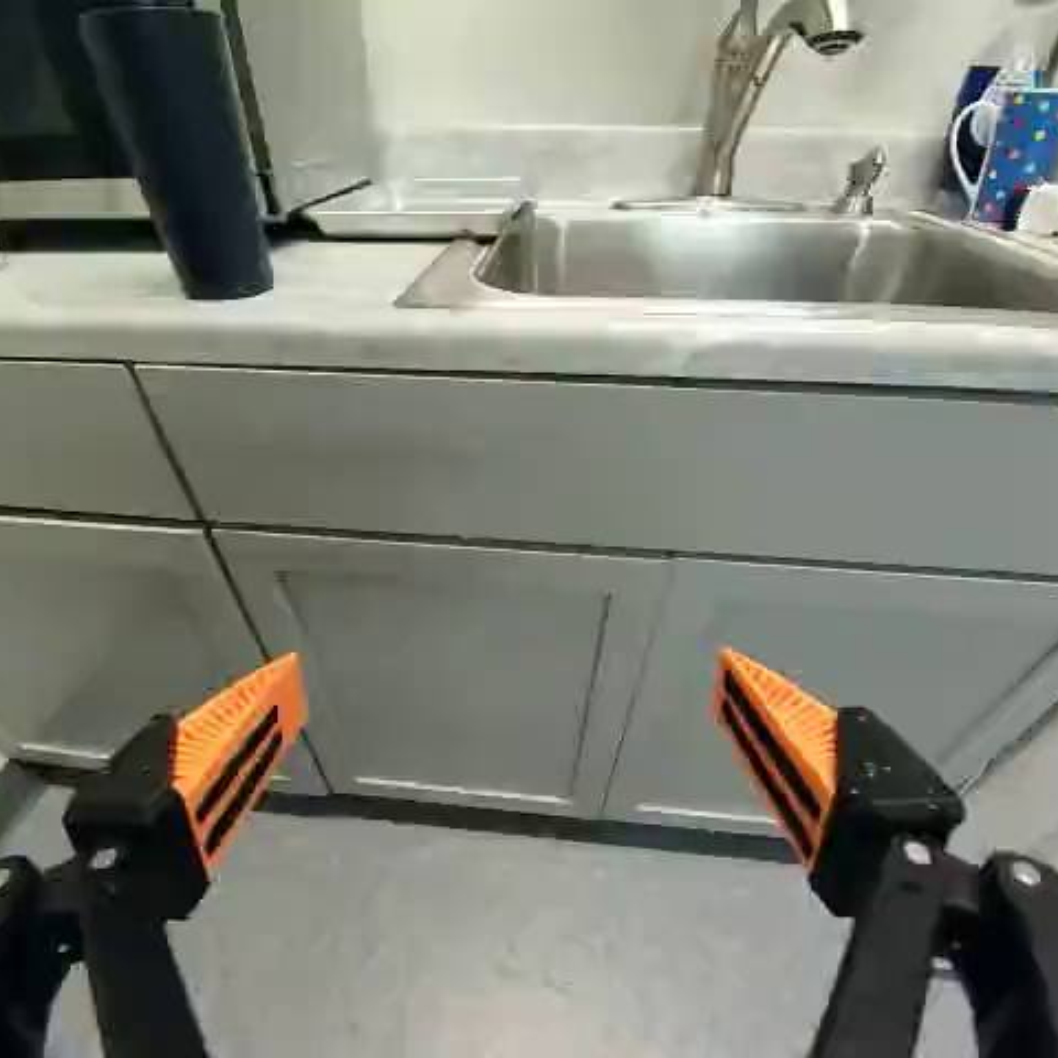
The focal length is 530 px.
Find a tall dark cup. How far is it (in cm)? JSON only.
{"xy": [184, 153], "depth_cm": 35.0}
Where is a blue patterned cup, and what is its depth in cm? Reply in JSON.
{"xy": [1032, 153], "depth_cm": 60.4}
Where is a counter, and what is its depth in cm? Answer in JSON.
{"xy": [67, 318], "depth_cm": 39.9}
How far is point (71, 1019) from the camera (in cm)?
74.7
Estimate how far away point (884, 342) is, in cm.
35.4
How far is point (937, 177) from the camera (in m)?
0.742
